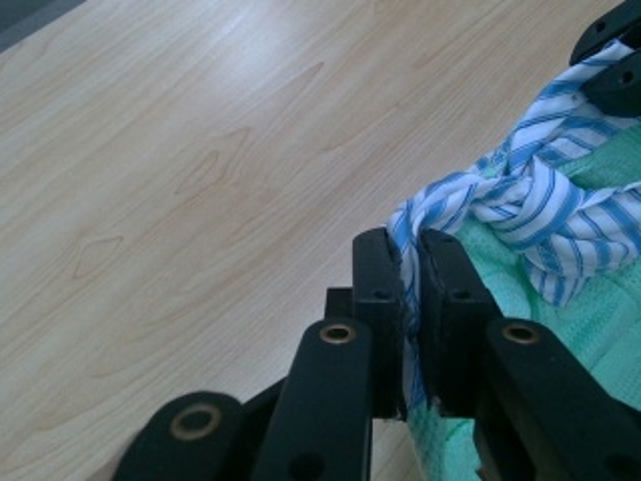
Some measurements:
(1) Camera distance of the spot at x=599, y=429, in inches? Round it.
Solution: About 2 inches
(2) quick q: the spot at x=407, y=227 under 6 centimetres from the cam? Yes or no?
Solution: No
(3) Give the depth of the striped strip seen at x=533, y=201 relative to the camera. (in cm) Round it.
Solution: About 9 centimetres
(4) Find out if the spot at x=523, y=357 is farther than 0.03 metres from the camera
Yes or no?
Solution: Yes
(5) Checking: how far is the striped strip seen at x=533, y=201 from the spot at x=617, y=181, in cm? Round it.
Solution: About 4 centimetres
